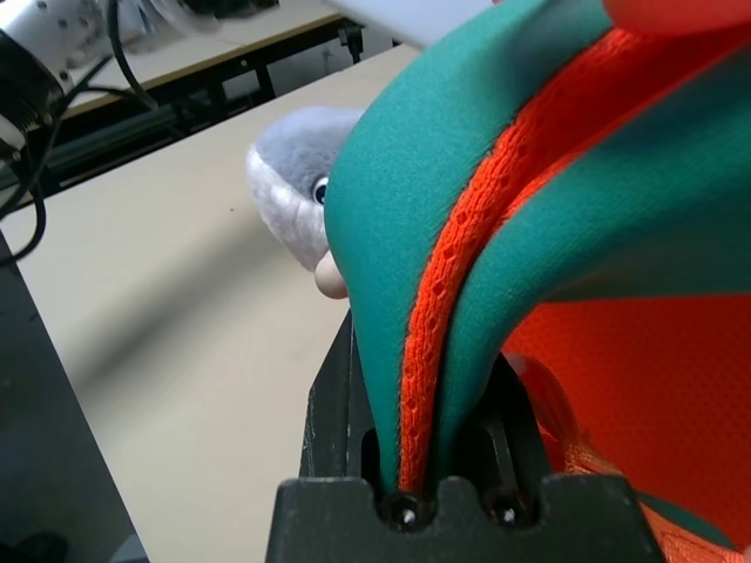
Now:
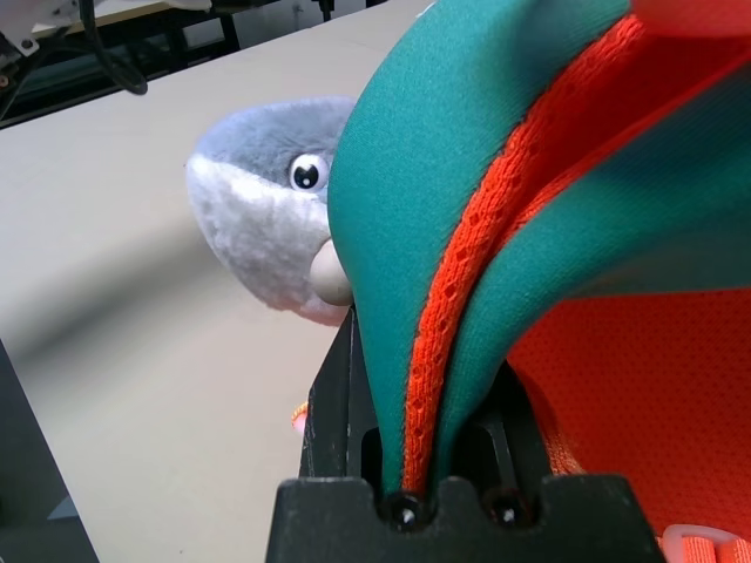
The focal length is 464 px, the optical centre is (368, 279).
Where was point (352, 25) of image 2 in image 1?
[379, 64]
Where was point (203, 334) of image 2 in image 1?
[252, 368]
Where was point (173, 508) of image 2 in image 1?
[230, 541]
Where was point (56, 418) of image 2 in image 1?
[118, 454]
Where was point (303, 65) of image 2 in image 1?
[335, 105]
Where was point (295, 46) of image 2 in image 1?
[326, 89]
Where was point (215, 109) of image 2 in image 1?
hidden
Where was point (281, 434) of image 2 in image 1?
hidden
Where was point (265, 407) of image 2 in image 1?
hidden
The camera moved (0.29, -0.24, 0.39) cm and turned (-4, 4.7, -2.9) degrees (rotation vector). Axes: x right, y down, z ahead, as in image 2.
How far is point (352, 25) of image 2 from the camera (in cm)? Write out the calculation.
Match in image 1: (379, 64)
Lens distortion: small
With the camera's turn undone = (379, 64) rotated by (4, -4.7, 2.9) degrees = (353, 23)
Disparity in y = 23 - 25 = -2 px, too small to triangulate
Depth ≈ 78.8 cm
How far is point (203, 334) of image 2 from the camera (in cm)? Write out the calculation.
Match in image 1: (252, 368)
Lens distortion: small
With the camera's turn undone = (252, 368) rotated by (4, -4.7, 2.9) degrees = (208, 330)
Disparity in x = 208 - 203 = 5 px, too small to triangulate
Depth ≈ 31.8 cm
